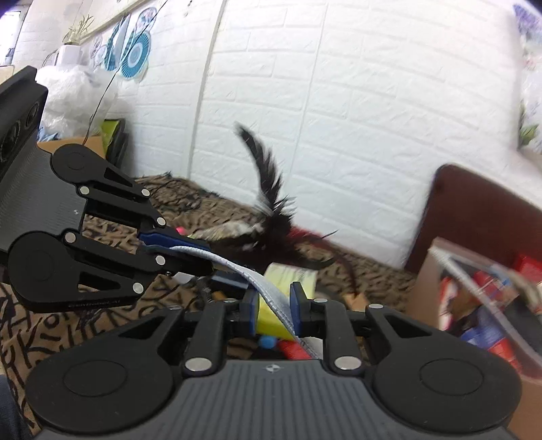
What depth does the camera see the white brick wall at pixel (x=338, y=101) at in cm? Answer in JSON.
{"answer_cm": 45.6}
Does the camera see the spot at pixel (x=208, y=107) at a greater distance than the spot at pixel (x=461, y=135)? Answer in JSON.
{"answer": true}
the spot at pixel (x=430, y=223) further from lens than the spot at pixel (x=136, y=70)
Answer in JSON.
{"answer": false}
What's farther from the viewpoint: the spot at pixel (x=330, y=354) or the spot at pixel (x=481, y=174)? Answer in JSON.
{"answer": "spot at pixel (x=481, y=174)"}
